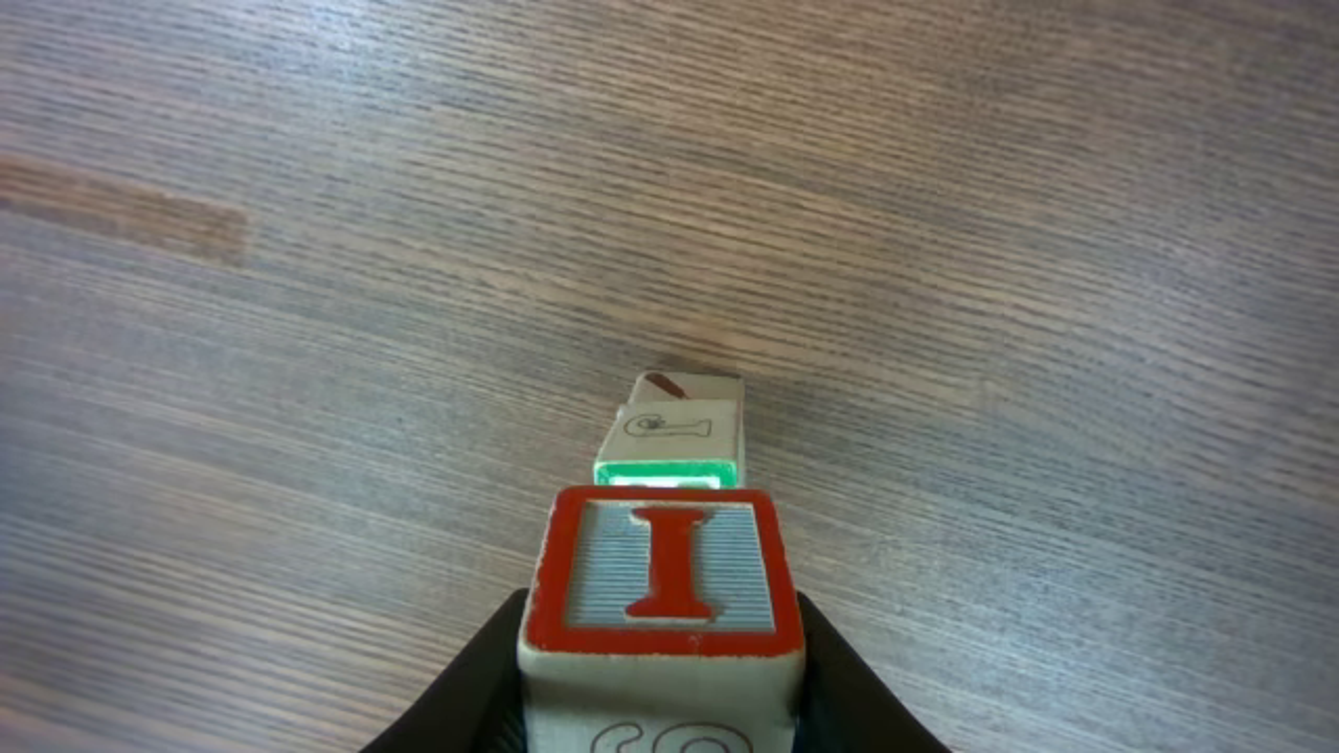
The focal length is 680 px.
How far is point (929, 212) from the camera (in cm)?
16.8
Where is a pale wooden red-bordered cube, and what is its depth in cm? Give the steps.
Location: (662, 634)
Opposite edges: (524, 619), (798, 619)
Span in the image = 798 - 524 = 274 px
True span: about 3.1 cm
Distance from the camera = focal length * true span / span in the image = 680 * 3.1 / 274 = 7.7 cm
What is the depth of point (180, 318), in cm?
21.0
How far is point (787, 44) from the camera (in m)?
0.158
